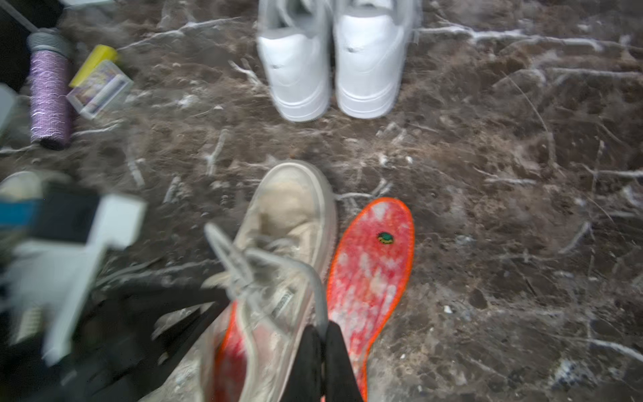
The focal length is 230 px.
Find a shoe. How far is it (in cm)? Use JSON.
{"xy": [293, 37], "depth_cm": 21.3}
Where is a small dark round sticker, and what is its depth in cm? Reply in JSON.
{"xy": [385, 238], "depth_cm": 24.6}
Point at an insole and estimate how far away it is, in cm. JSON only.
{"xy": [371, 265], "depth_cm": 23.6}
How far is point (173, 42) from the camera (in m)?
0.411
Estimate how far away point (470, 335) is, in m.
0.216
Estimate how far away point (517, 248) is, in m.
0.229
